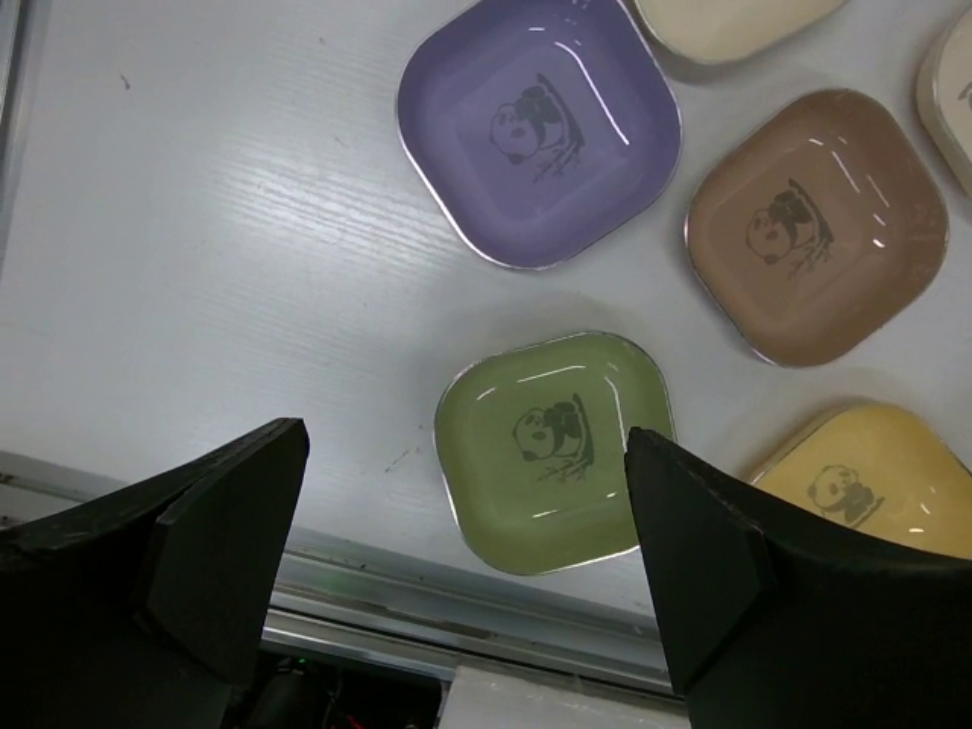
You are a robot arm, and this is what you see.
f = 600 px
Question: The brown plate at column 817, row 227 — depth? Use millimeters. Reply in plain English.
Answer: The estimated depth of the brown plate at column 817, row 227 from the camera is 380 millimeters.

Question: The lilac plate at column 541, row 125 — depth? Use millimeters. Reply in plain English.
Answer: The estimated depth of the lilac plate at column 541, row 125 from the camera is 360 millimeters.

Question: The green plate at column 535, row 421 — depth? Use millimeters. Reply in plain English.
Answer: The estimated depth of the green plate at column 535, row 421 from the camera is 389 millimeters.

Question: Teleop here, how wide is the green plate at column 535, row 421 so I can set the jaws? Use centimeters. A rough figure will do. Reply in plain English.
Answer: The green plate at column 535, row 421 is roughly 15 centimeters across.

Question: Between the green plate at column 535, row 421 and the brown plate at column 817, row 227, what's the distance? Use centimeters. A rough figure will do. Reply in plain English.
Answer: The Euclidean distance from the green plate at column 535, row 421 to the brown plate at column 817, row 227 measures 22 centimeters.

